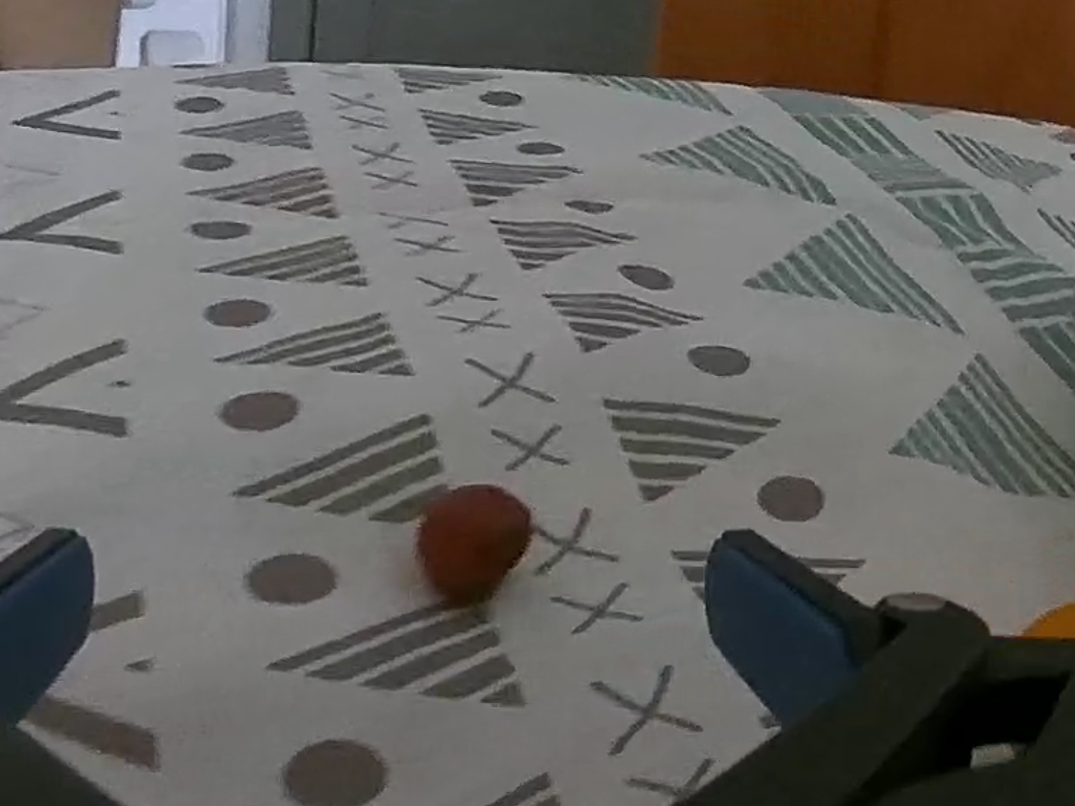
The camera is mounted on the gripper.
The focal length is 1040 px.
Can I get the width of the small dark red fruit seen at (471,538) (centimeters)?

2.2 cm

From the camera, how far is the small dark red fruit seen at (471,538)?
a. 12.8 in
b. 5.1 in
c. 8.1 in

c.

